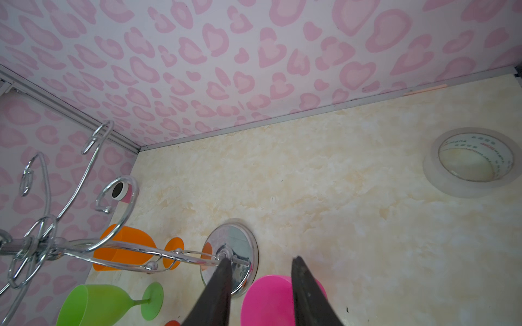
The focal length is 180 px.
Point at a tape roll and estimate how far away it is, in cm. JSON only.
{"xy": [474, 159], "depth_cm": 31.4}
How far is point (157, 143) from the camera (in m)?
0.795
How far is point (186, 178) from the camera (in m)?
0.598
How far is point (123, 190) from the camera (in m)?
0.629
